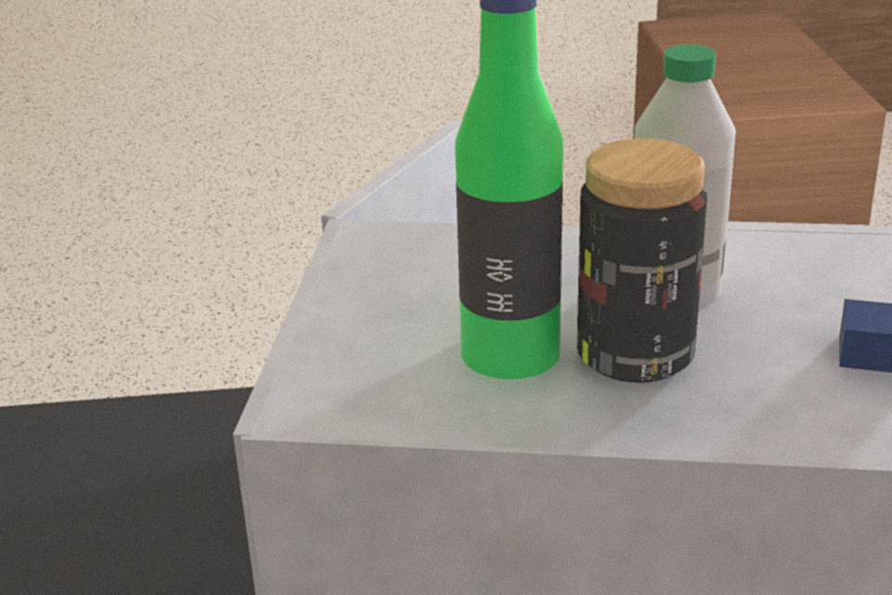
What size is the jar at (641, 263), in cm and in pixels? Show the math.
Physical span ≈ 13.8 cm
Edge pixels: (638, 382), (645, 139)
Span in the image = sqrt((645 - 638)^2 + (382 - 139)^2) = 243 px
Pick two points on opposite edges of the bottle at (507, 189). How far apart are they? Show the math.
Physical span ≈ 5.8 cm
Edge pixels: (456, 189), (562, 189)
Span in the image = 562 - 456 = 106 px
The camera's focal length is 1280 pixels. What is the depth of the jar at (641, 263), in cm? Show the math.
Distance from the camera = focal length * physical span / span in the image = 1280 * 13.8 / 243 = 72.7 cm
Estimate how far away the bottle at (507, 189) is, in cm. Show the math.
Distance from the camera = focal length * physical span / span in the image = 1280 * 5.8 / 106 = 70.0 cm
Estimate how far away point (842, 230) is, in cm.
89.8
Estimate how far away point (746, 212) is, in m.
2.440
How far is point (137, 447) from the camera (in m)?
1.167
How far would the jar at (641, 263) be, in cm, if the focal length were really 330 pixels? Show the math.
Distance from the camera = focal length * physical span / span in the image = 330 * 13.8 / 243 = 18.7 cm
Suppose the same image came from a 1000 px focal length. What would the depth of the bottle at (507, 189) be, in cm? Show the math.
Distance from the camera = focal length * physical span / span in the image = 1000 * 5.8 / 106 = 54.7 cm
